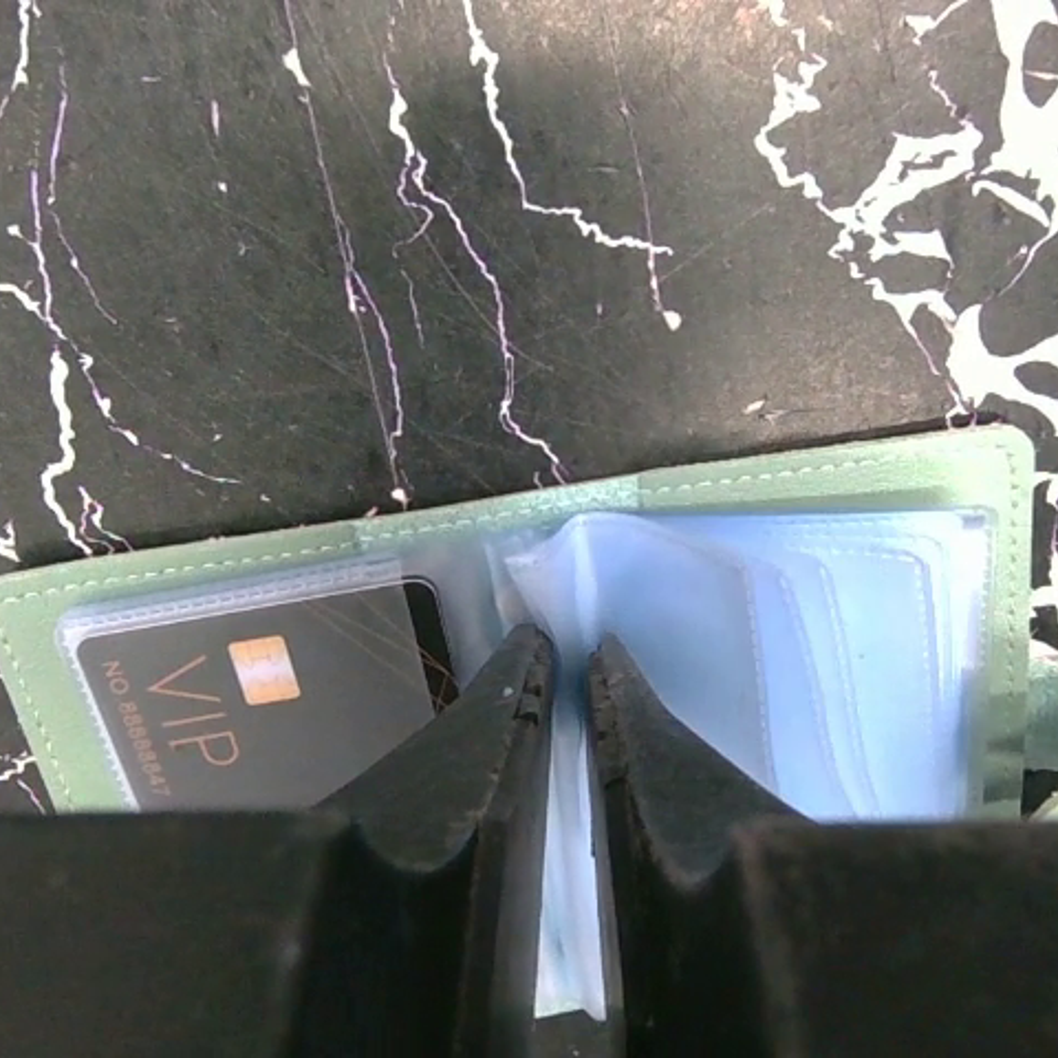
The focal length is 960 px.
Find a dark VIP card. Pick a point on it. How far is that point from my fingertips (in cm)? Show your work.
Where the fingertips would meet: pixel (565, 652), depth ≈ 14.9 cm
Dark VIP card: pixel (263, 699), depth ≈ 15.1 cm
Ahead = object depth - fingertip depth = 15.1 - 14.9 = 0.2 cm
Right of the fingertips ≈ -4.8 cm
Down from the fingertips ≈ 0.8 cm
Straight-line distance = sqrt(ahead^2 + right^2 + down^2) = sqrt(0.2^2 + (-4.8)^2 + 0.8^2) = 4.9 cm
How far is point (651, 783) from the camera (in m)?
0.086
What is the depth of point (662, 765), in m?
0.090
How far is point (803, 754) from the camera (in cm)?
15.5
